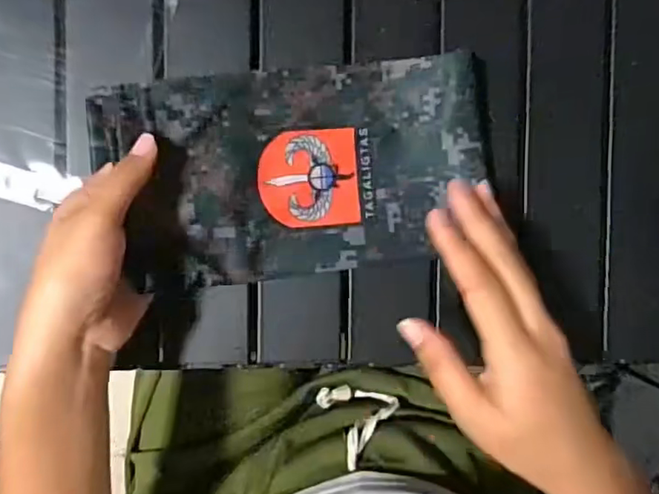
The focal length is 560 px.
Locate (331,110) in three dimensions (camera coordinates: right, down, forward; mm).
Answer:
(1, -85, 348)

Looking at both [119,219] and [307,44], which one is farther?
[307,44]

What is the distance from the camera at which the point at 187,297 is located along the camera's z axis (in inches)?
13.68

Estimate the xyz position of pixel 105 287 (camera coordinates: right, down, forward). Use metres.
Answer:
(-0.112, 0.020, 0.282)

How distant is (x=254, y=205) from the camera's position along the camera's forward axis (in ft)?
1.12

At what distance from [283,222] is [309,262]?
0.098 ft

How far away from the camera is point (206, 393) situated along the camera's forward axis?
409 mm

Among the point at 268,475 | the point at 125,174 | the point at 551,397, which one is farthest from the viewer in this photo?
the point at 268,475

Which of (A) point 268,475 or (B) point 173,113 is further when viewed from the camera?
(A) point 268,475

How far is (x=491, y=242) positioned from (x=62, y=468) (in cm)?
24.4

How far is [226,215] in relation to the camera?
1.105ft

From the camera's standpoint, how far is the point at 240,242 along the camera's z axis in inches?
13.43

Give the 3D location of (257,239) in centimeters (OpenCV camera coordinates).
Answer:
(-4.4, -0.4, 34.5)

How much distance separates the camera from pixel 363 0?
14.09 inches

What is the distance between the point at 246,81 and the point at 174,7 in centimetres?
6.5

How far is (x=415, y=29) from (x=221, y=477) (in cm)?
33.5

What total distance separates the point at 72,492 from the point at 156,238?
0.14 meters

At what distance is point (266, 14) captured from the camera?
0.35 meters

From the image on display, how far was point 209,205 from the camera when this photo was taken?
33.2 centimetres

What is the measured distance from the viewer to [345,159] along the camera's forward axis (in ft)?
1.16

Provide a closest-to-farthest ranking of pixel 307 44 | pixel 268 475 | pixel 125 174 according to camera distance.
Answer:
pixel 125 174 < pixel 307 44 < pixel 268 475

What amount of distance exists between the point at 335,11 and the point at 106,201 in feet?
0.62

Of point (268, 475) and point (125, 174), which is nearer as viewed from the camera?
point (125, 174)
